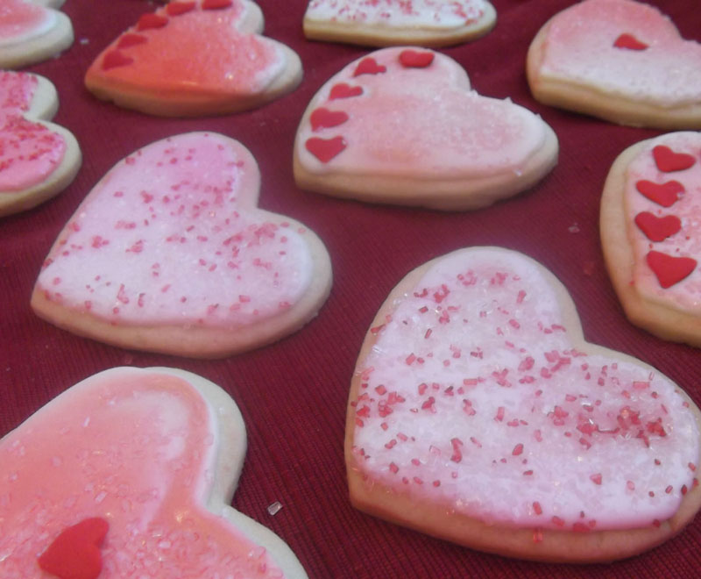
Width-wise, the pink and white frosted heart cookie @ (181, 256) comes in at 6.6 centimeters.
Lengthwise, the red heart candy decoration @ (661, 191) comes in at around 1.1 centimeters.
